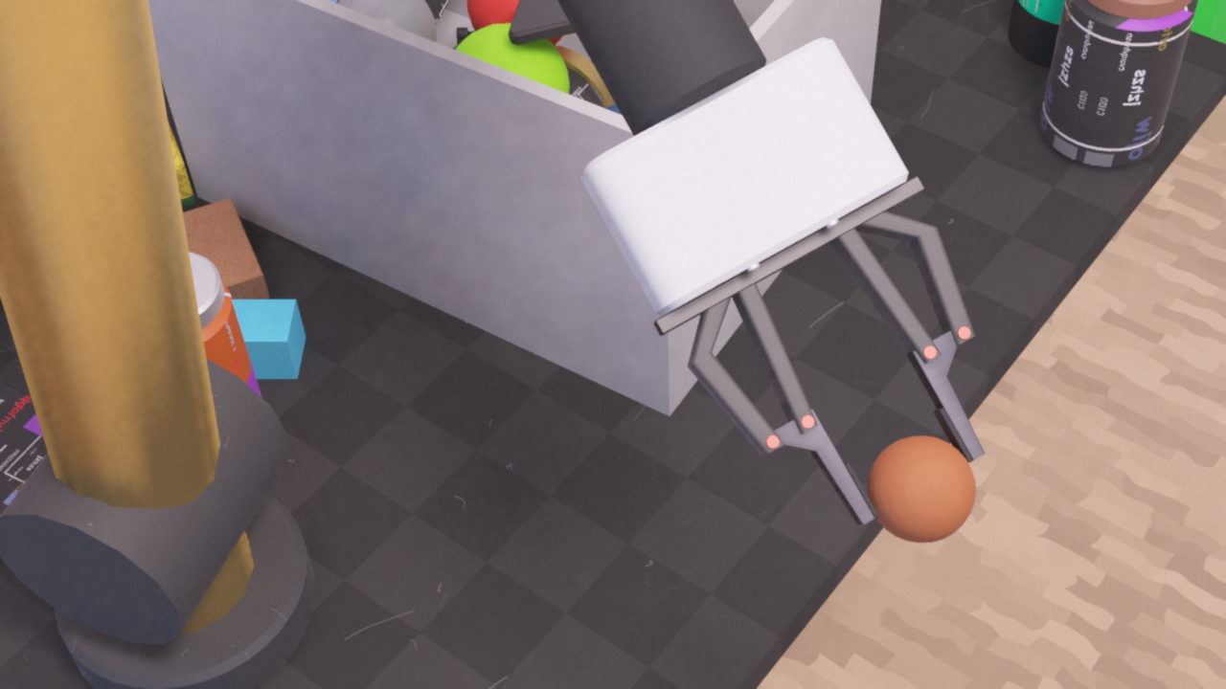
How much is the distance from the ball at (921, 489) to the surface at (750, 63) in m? 0.166 meters
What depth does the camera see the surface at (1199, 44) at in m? 1.226 meters
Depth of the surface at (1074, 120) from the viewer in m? 1.121 meters
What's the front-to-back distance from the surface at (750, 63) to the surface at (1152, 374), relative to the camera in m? 1.508 meters
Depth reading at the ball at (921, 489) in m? 0.604 meters
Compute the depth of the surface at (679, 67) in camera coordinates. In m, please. 0.602 meters
